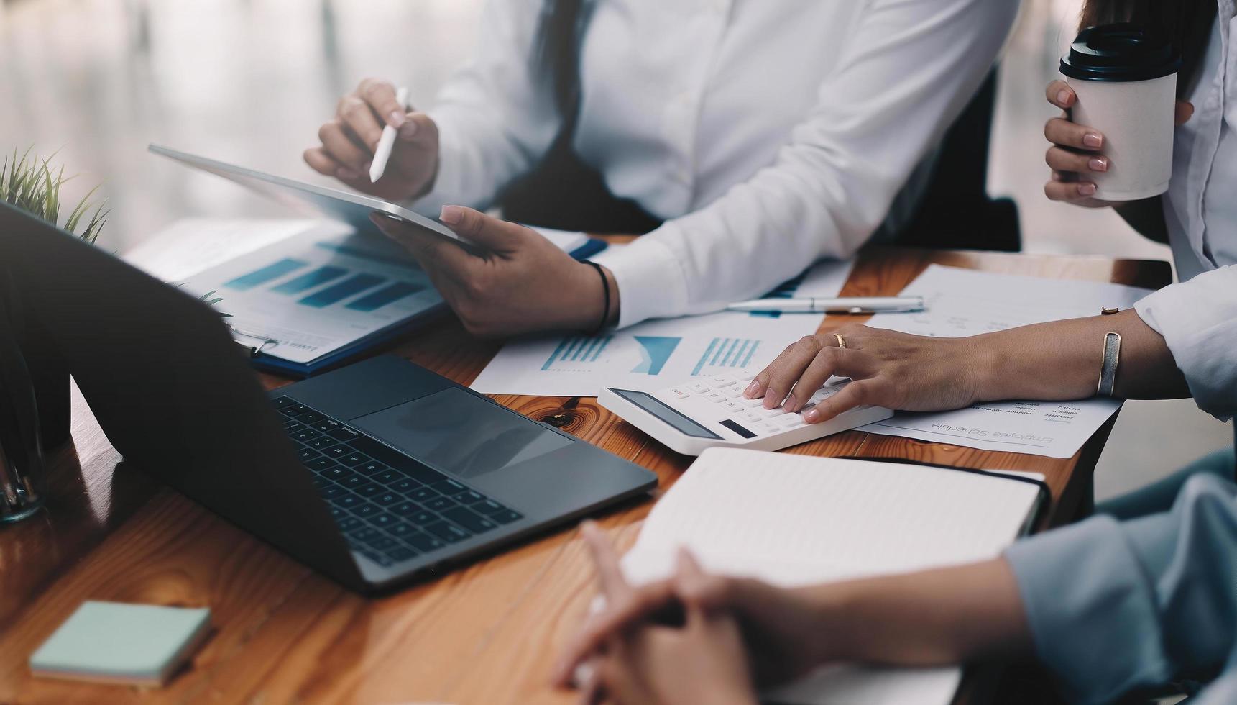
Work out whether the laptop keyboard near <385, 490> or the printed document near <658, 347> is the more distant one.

The printed document.

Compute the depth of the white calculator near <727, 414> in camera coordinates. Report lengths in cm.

95.6 centimetres.

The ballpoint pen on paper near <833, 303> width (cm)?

0.9 centimetres.

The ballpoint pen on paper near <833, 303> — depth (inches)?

44.6 inches.

